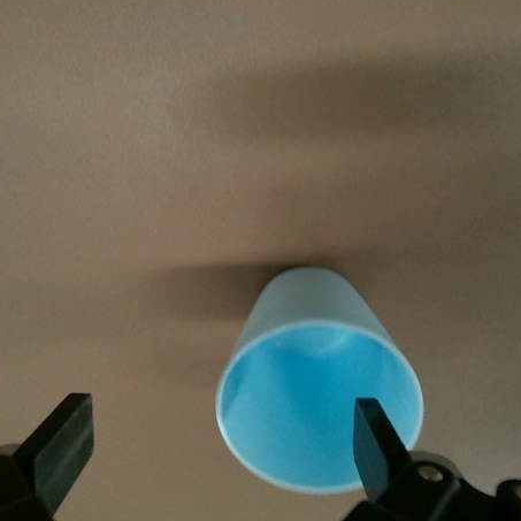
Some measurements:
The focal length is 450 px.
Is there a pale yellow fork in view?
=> Nope
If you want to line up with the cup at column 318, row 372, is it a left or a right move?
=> Right
